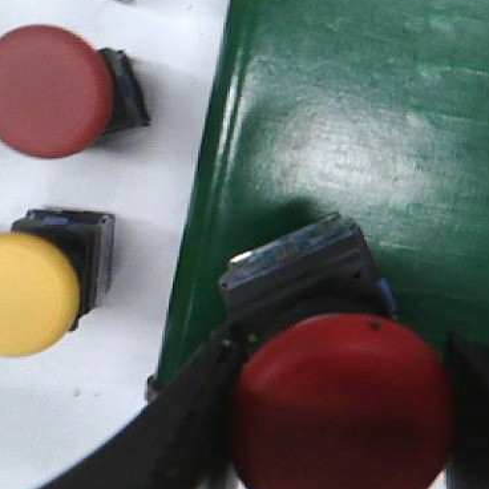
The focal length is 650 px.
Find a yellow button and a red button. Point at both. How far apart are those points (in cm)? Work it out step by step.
Yellow button: pixel (12, 286), depth ≈ 19.7 cm
Red button: pixel (44, 87), depth ≈ 19.0 cm
Difference in the image plane ≈ 6.0 cm
Depth difference = 19.7 − 19.0 = 0.7 cm
Straight-line distance = √(difference in the image plane² + depth difference²) = √(6.0² + 0.7²) = 6.0 cm
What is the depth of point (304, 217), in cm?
21.0
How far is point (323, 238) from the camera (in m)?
0.157
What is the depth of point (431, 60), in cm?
20.8
